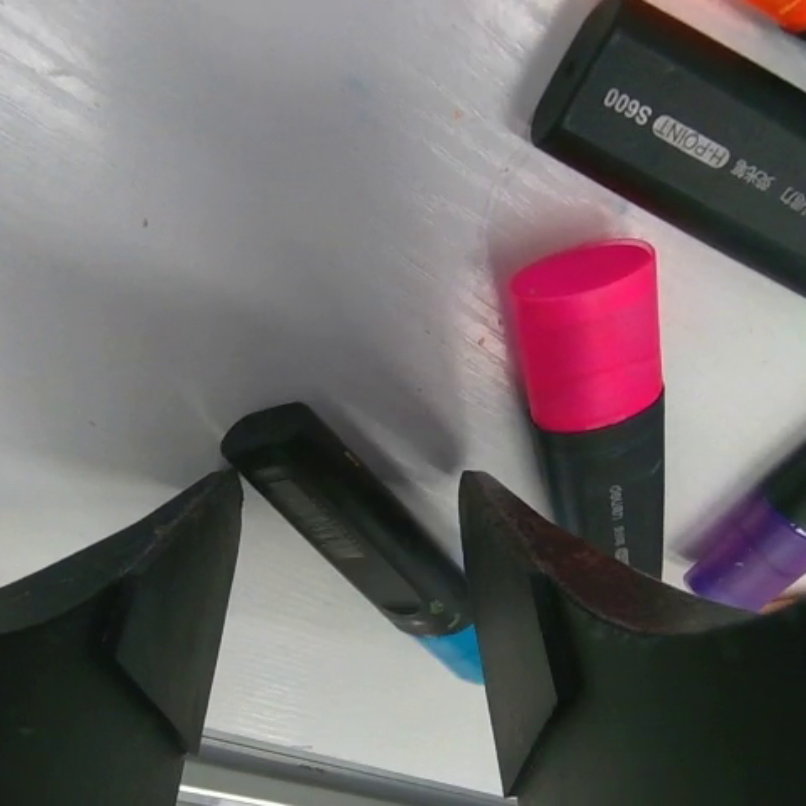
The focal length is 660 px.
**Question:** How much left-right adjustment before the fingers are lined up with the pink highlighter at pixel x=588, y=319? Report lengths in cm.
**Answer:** It comes to 4.3 cm right.

